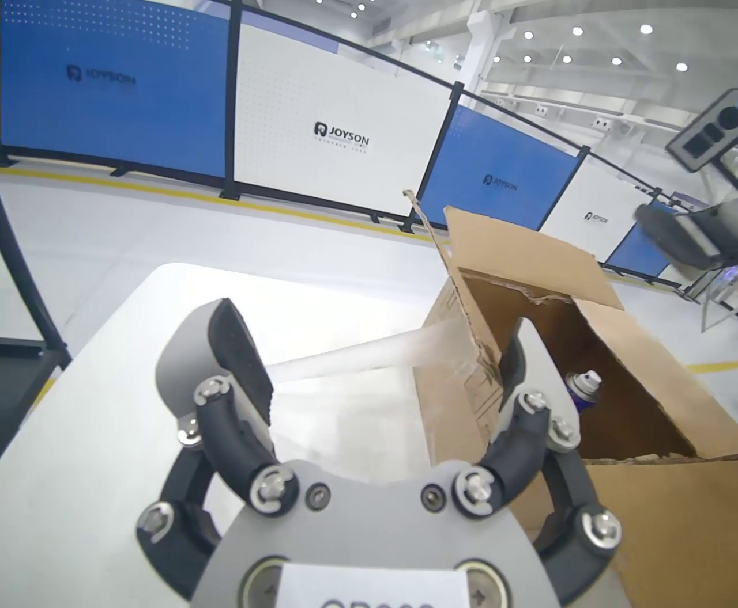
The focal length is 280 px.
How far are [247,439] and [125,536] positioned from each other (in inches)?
9.87

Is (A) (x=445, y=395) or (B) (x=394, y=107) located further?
(B) (x=394, y=107)

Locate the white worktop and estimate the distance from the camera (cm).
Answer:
(145, 311), 35.7 cm

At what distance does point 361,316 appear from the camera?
47.0 centimetres

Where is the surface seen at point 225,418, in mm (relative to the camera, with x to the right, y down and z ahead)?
(-40, 31, 72)

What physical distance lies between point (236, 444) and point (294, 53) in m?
2.231

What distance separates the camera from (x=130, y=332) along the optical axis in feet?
1.074

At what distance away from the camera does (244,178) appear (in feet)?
6.468

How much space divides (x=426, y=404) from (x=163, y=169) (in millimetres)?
2305

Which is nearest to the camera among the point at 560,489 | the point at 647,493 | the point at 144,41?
the point at 560,489

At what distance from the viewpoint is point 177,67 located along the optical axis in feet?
4.814

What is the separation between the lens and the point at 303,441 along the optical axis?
0.289m

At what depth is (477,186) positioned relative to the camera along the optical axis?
240.5cm

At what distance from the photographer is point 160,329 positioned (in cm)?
34.4

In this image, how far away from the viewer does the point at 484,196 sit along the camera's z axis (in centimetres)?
247.7

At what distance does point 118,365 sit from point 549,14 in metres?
6.520

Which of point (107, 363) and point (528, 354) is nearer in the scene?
point (528, 354)

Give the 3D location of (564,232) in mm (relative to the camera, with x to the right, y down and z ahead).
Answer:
(2019, -764, 2868)
